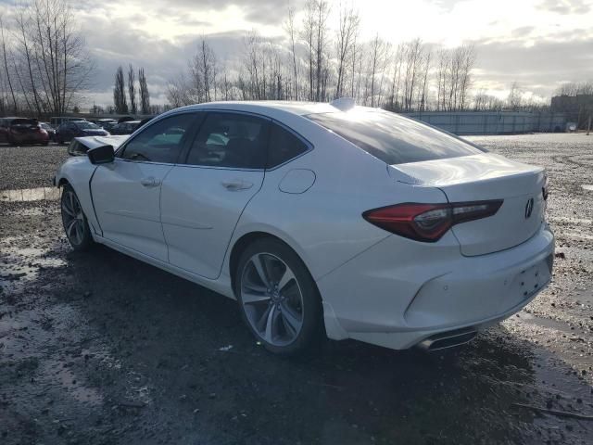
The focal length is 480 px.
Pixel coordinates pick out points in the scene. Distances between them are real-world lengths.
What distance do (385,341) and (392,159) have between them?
106 centimetres

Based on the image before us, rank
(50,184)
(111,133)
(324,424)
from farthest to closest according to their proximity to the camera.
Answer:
(111,133) → (50,184) → (324,424)

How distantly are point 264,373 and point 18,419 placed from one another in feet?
4.44

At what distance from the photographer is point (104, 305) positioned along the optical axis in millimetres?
4008

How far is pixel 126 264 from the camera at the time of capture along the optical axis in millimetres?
5020

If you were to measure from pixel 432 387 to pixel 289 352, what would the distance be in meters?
0.89

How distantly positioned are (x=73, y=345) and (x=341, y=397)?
6.28 ft

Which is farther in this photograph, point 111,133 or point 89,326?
point 111,133

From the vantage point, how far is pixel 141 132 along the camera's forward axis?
4.39 meters

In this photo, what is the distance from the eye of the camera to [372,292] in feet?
8.41

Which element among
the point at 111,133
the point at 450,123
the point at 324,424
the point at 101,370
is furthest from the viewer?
the point at 450,123

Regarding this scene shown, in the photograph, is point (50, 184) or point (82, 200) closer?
point (82, 200)

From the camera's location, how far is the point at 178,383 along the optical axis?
9.43 ft

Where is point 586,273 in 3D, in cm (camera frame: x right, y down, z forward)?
(290, 51, 479)

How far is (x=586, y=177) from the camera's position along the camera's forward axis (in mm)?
12742

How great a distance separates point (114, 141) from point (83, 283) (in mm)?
2092

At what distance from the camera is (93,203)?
190 inches

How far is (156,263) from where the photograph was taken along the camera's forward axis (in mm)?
4070

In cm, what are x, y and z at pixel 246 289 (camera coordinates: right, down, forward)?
(-35, 46, 331)

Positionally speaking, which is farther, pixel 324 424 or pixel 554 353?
pixel 554 353

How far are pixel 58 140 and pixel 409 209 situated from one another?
32554mm

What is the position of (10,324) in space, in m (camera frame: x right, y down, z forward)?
(-2.20, 0.78, 3.67)

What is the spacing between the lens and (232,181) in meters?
3.28
